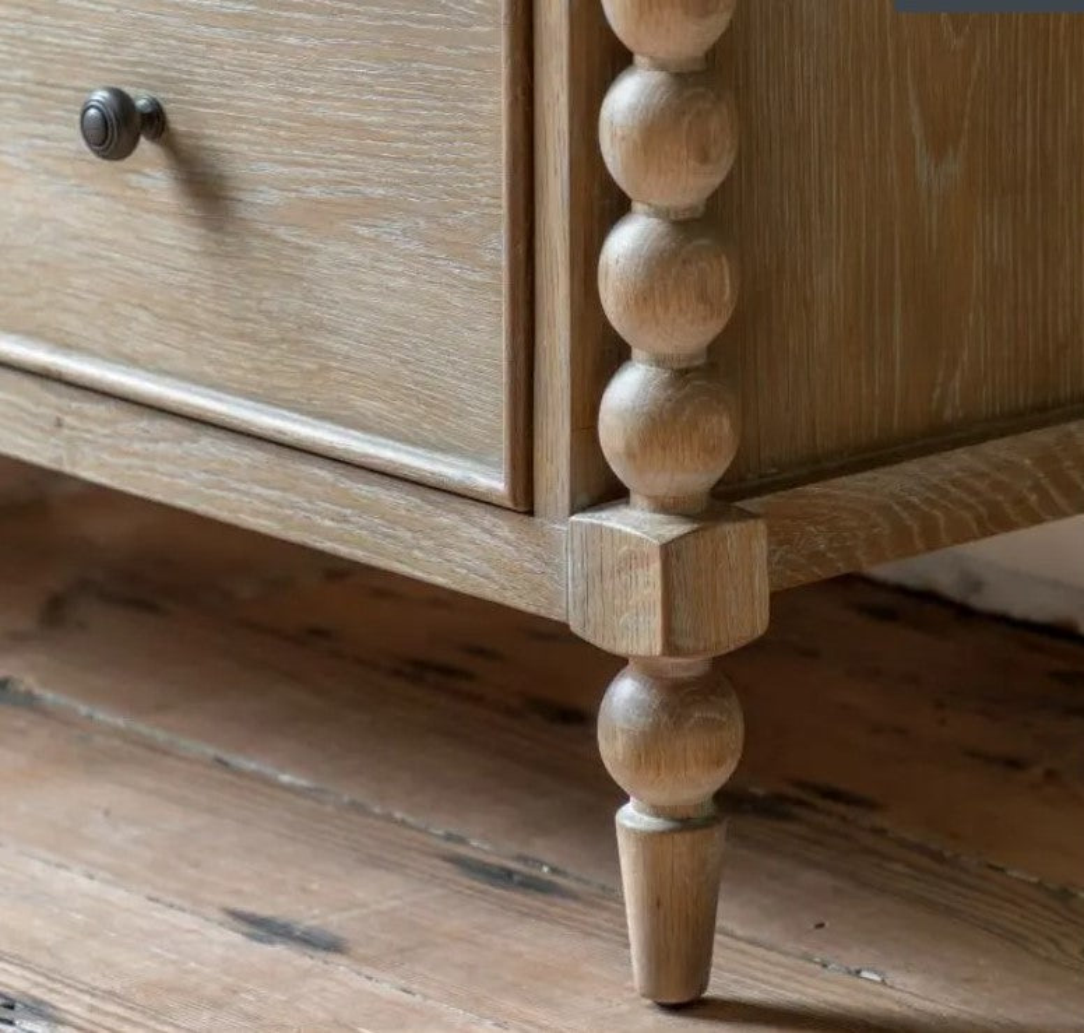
The distance separating the tapered wooden foot at 671,812 and the square block on leg at 668,580 is roughly 89 mm.
The physical width of the square block on leg at 668,580 comes out to 45 mm.
In the real world, the longest dimension of the tapered wooden foot at 671,812 is about 114 mm.
